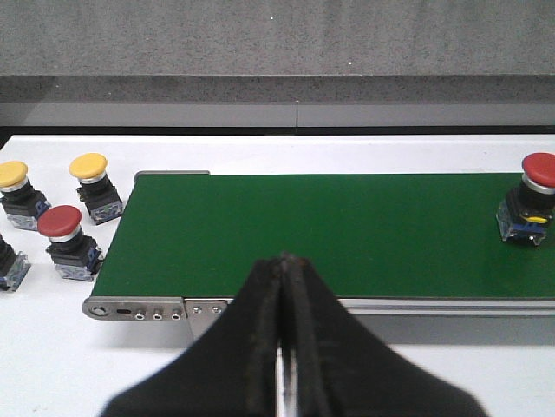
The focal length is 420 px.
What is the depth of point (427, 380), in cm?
6.4
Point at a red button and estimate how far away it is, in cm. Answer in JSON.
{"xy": [58, 221], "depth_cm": 39.0}
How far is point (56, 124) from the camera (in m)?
0.618
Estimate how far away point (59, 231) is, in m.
0.382
